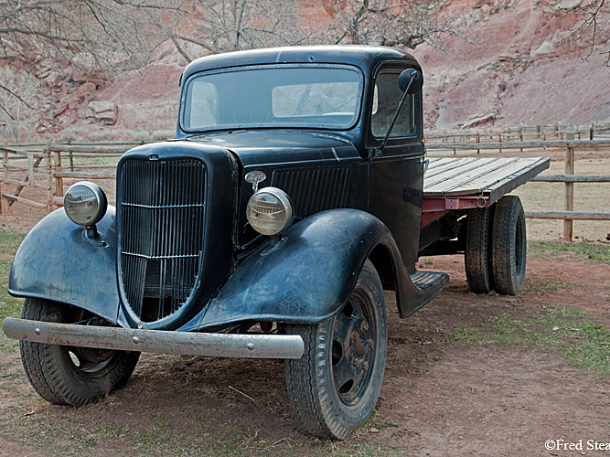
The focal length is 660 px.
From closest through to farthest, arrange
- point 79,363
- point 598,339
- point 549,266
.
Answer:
point 79,363 < point 598,339 < point 549,266

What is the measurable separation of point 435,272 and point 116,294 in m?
2.41

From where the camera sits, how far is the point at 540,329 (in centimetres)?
516

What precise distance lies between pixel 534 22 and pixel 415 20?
47.8m

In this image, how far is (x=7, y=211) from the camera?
1379 centimetres

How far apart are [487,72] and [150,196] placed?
184ft

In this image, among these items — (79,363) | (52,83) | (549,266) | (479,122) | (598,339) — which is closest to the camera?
(79,363)

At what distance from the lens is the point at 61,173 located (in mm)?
13229

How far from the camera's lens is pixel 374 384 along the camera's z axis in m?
3.52

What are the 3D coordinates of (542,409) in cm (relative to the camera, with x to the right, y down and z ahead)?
(127, 97, 356)

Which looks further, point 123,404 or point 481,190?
point 481,190

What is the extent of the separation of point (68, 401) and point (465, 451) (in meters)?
2.10

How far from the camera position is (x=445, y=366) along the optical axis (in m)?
4.31

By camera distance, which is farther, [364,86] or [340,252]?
[364,86]

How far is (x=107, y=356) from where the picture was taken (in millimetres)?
3836

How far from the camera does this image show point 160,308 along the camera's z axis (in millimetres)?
3253

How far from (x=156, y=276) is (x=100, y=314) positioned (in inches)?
13.2

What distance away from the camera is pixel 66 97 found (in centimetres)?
6144

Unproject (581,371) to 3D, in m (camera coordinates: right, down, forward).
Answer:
(1.73, 0.90, 4.18)

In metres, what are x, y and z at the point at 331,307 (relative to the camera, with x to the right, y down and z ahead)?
(0.12, 0.36, 2.98)

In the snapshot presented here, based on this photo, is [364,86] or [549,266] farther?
[549,266]

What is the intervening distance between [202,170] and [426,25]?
12.3m

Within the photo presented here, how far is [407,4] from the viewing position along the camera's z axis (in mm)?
15501
